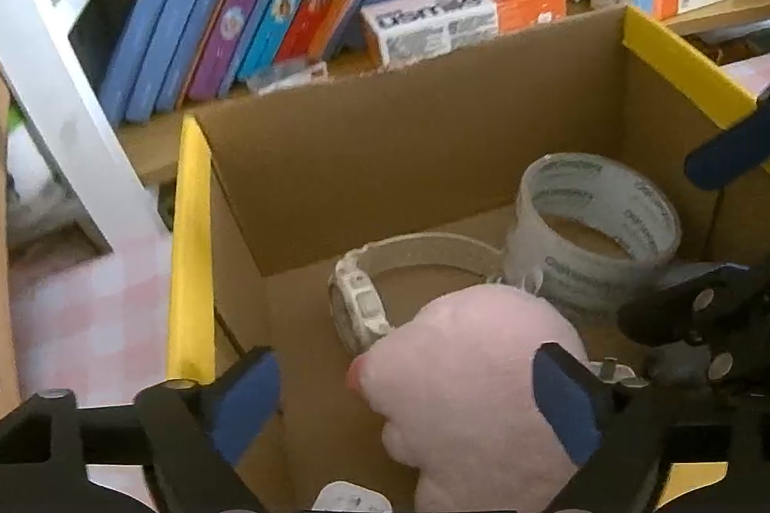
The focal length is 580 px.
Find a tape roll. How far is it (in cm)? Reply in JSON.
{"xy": [591, 191], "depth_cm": 29.9}
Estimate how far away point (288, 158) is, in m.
0.282
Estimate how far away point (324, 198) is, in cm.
30.4
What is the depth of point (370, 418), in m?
0.261
